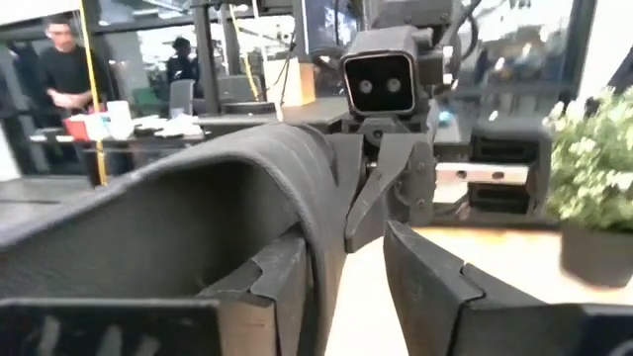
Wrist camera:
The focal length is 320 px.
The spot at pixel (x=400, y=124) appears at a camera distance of 0.2 m.
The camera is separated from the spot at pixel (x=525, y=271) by 0.4 m.
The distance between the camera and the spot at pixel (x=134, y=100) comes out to 3.2 m.
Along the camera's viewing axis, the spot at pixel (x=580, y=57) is 2.5 m out.
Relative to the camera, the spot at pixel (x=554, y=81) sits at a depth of 2.6 m.
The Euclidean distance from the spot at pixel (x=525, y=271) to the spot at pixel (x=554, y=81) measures 2.9 m.
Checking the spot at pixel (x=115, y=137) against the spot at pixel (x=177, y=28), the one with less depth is the spot at pixel (x=115, y=137).
